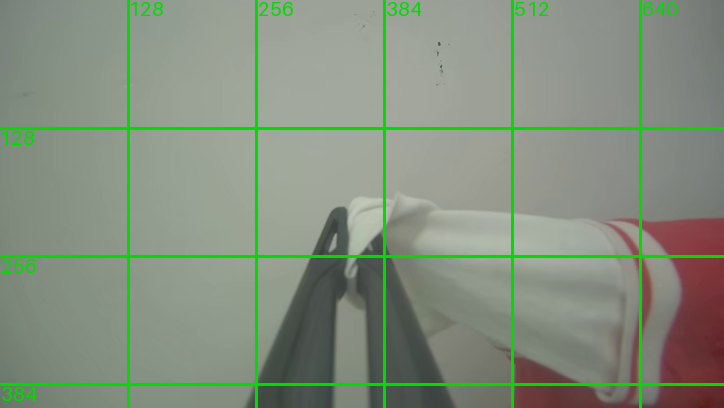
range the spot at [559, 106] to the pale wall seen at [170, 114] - 54 cm
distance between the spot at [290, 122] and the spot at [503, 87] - 30 cm
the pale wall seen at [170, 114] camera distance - 40 cm
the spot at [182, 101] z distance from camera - 40 cm
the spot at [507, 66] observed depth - 34 cm
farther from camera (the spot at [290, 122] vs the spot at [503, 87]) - the spot at [290, 122]
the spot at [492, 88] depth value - 36 cm
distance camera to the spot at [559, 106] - 34 cm
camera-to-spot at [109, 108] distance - 39 cm
